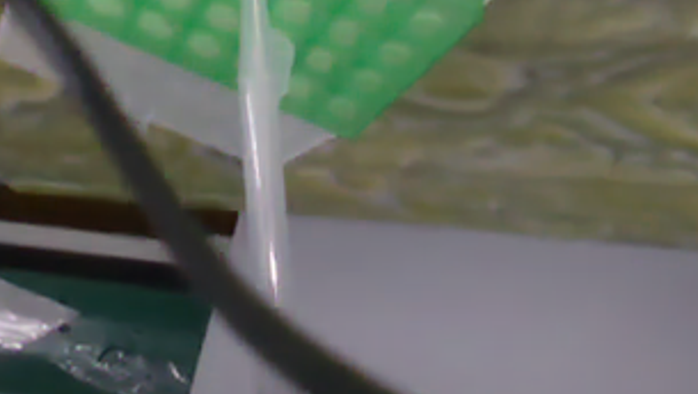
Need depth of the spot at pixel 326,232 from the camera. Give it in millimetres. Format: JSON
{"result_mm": 844}
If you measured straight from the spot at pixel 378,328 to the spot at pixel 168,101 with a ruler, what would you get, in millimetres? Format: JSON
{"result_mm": 430}
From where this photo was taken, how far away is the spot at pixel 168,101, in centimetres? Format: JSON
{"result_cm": 40.8}
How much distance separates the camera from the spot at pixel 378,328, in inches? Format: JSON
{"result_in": 31.6}
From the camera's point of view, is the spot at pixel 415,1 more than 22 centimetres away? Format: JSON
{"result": true}
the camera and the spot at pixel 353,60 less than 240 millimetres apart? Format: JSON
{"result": false}
